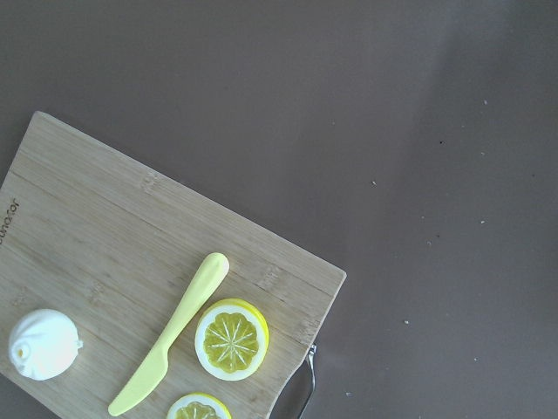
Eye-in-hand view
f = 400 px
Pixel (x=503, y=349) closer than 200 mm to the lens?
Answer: no
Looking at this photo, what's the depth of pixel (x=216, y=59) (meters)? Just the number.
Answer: 0.360
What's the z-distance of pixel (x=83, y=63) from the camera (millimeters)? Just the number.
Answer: 392
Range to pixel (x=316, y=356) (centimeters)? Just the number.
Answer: 32.7
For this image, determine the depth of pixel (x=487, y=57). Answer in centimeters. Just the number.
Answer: 30.8
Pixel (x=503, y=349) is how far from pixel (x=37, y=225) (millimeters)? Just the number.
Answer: 413
